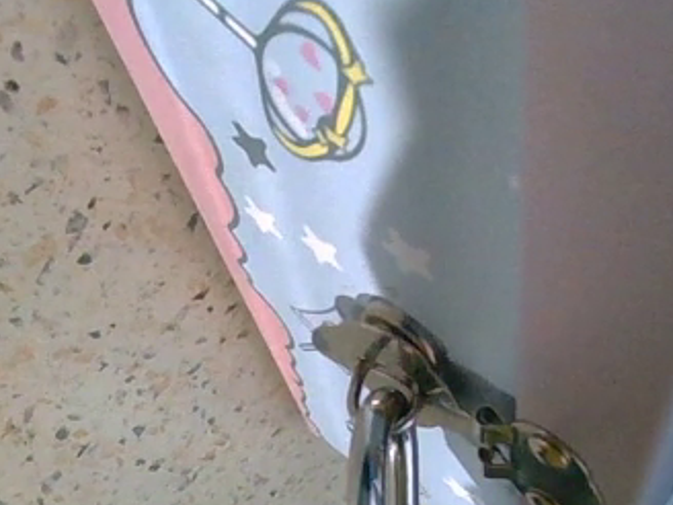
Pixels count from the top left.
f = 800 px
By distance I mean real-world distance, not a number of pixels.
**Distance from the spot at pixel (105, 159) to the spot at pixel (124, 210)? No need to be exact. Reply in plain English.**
9 mm

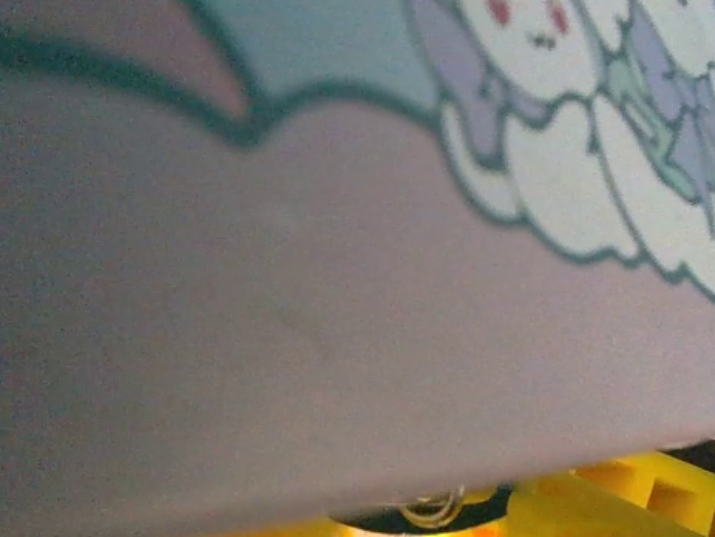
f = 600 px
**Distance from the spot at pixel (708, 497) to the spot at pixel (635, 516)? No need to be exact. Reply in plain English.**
42 mm

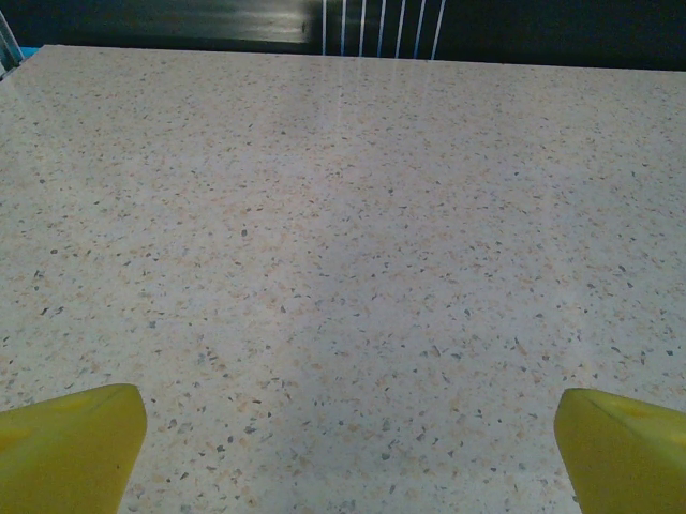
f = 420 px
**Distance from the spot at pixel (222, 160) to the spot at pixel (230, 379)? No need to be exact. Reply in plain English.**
162 mm

